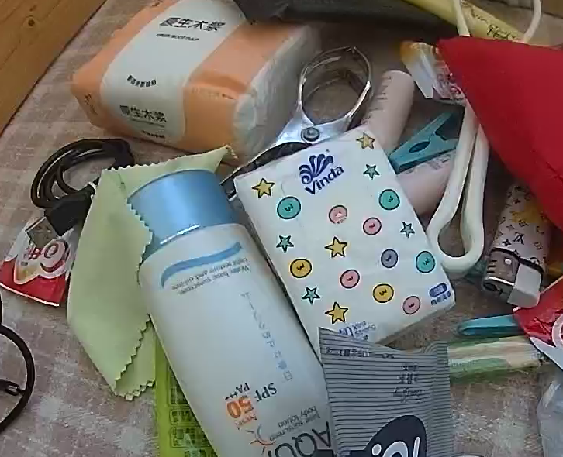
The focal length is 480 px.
[request] How far away from the viewer does the grey sachet at 388,403 sit? Give it in metres. Just the number.
[reply] 0.120
[request] How far away from the viewer does the surface at 68,416 sit? Give it in metres. Just the number.
[reply] 0.181
[request] How far away from the viewer does the surface at 274,153 sit? Give it in metres. Just the number.
[reply] 0.204
[request] How far away from the viewer does the surface at 320,78 sit? Give it in metres. Just the number.
[reply] 0.233
